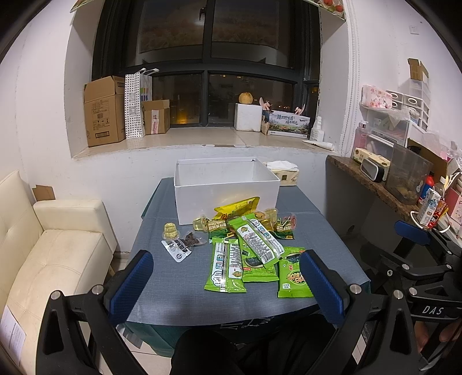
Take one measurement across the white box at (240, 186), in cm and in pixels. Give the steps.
Physical size ≈ 28.2 cm
Endpoints: (175, 193), (280, 183)
Size in the image = √((280 − 175)² + (193 − 183)²) = 105 px
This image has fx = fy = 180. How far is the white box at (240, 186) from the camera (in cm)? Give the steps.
Distance = focal length × physical size / size in the image = 180 × 28.2 / 105 = 48.3 cm
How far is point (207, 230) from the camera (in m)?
0.455
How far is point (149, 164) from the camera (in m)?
0.743
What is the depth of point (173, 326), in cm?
24.6
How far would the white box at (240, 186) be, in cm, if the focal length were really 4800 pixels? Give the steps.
Distance = focal length × physical size / size in the image = 4800 × 28.2 / 105 = 1289.1 cm
